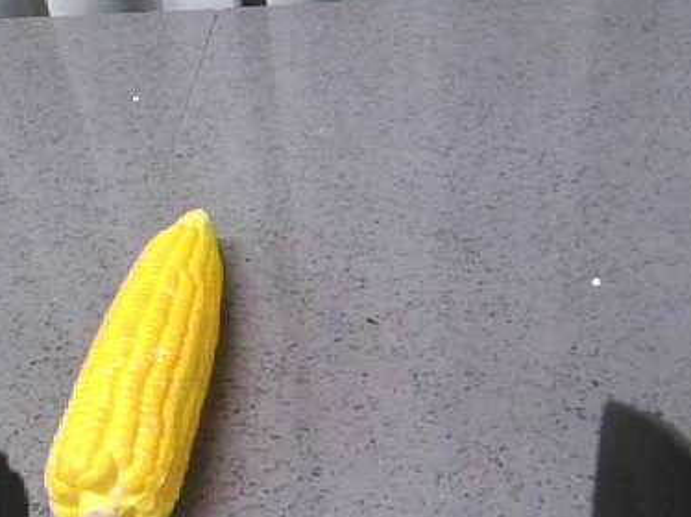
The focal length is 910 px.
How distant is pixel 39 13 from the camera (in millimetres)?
751

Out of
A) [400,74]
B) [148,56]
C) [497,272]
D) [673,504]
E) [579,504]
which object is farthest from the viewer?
[148,56]

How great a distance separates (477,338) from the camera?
40.6cm

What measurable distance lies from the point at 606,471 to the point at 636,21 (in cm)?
58.4

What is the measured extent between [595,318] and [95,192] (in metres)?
0.281

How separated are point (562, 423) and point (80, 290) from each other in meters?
0.237

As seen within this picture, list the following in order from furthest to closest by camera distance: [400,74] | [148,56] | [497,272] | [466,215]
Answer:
[148,56] → [400,74] → [466,215] → [497,272]

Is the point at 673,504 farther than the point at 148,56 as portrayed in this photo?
No

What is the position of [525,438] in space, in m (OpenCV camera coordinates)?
(0.070, 0.071, 0.361)

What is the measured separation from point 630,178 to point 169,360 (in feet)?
0.916

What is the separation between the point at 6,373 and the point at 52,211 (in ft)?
0.420

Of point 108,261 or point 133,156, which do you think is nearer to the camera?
point 108,261

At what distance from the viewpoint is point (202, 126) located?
0.568 metres

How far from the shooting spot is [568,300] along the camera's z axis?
42.2 cm

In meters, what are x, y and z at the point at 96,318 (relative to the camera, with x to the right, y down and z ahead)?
(-0.118, 0.029, 0.428)

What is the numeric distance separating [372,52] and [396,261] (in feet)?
0.750

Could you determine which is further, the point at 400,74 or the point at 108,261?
the point at 400,74

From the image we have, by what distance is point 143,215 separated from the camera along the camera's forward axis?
49.4cm

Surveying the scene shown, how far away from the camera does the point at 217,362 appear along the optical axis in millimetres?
402

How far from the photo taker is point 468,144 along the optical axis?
531 mm

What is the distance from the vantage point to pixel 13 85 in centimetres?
62.4

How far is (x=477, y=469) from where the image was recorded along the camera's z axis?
1.150ft

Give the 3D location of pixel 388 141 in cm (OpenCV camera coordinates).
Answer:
(2.6, -6.9, 54.0)
